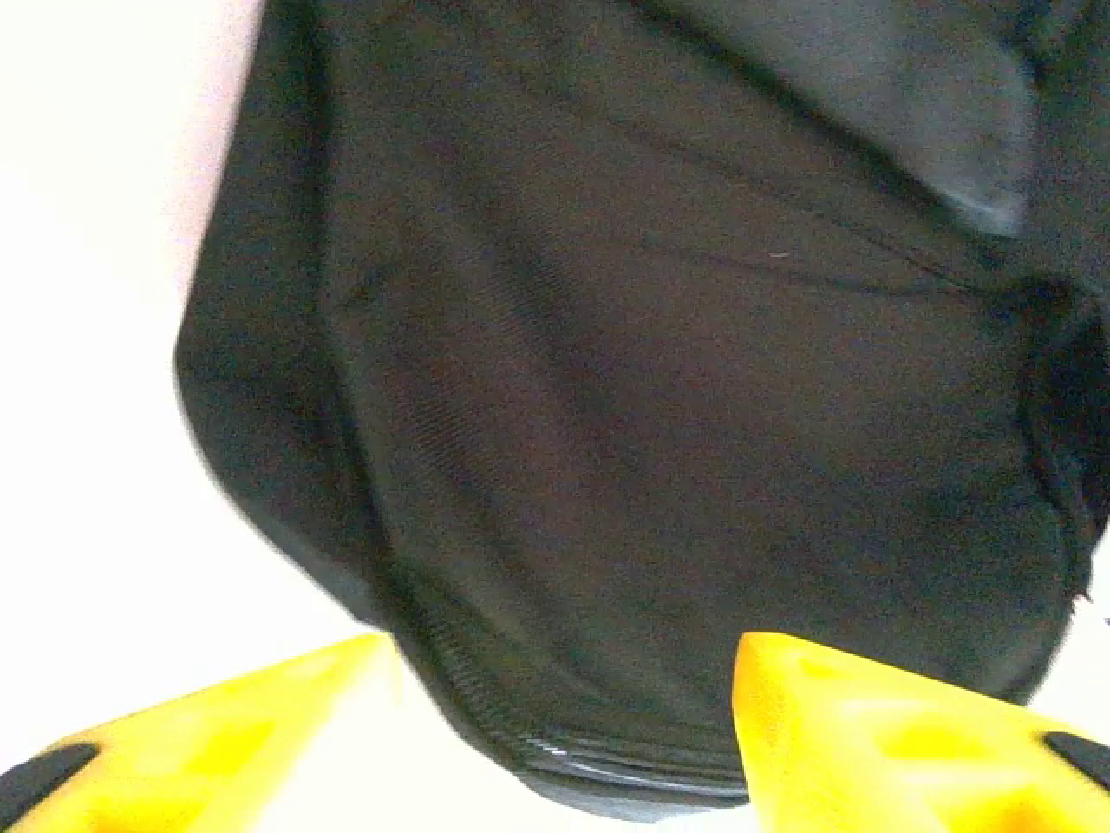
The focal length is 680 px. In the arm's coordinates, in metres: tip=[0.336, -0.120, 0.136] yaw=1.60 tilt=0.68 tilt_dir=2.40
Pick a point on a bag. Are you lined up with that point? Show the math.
Bag: pixel (607, 354)
Spot straight below the gripper: (359, 539)
Gap right in the picture ≈ 0.059 m
Gap up in the picture ≈ 0.053 m
Picture right, in the arm's axes = (cos(yaw), sin(yaw)) = (cos(1.60), sin(1.60)) = (-0.029, 1.000)
Picture up, in the arm's axes = (-sin(yaw), cos(yaw)) = (-1.000, -0.029)
Move = gap right * picture right + gap up * picture up = 0.059 * (-0.029, 1.000) + 0.053 * (-1.000, -0.029) = (-0.055, 0.057) m
Goal = tip + move = (0.336, -0.120) + (-0.055, 0.057) = (0.281, -0.063) m
Distance to move = sqrt((-0.055)^2 + 0.057^2) = 0.079 m
Lined up (within 0.02 m)? 0.079 >= 0.02, so no
